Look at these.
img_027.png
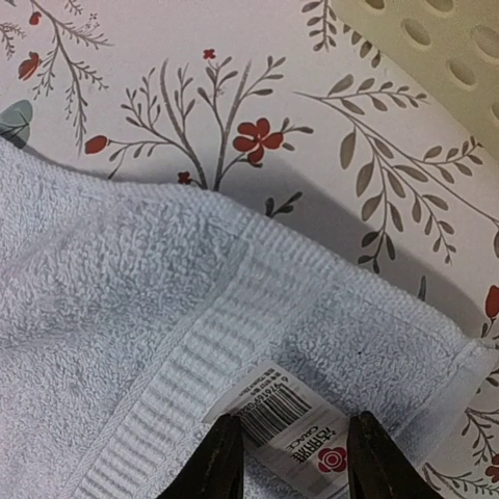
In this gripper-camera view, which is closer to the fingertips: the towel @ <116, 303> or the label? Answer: The label.
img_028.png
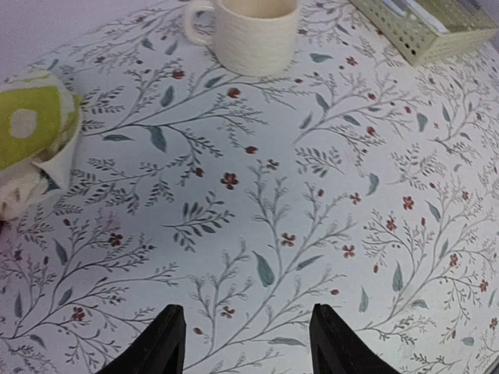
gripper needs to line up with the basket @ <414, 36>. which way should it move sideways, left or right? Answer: Right.
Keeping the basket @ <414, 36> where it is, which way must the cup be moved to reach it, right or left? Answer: Right.
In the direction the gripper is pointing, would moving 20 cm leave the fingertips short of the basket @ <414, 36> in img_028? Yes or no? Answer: Yes.
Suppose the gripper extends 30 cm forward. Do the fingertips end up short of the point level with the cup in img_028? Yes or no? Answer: No.
